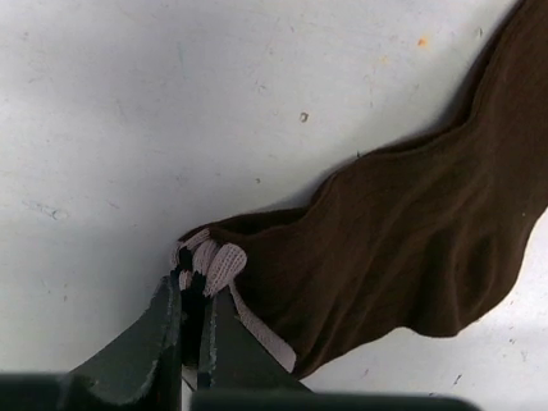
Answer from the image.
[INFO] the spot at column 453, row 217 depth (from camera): 0.19 meters
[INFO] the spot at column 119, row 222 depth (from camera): 0.14 meters
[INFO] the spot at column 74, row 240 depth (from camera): 0.13 meters
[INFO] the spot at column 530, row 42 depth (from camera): 0.18 meters
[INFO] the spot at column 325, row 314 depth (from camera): 0.18 meters
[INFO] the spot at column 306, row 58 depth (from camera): 0.14 meters
